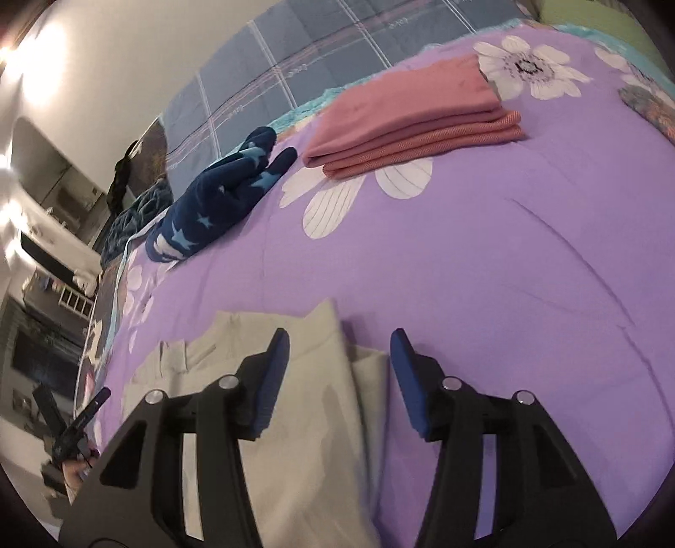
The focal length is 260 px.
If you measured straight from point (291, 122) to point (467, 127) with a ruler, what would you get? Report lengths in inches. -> 24.6 inches
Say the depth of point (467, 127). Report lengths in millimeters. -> 173 millimeters
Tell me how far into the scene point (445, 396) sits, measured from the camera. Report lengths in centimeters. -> 7.0 centimeters
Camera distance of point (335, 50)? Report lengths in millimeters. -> 593 millimeters
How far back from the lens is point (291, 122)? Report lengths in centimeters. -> 65.9 centimeters
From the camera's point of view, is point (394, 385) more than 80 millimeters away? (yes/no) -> yes
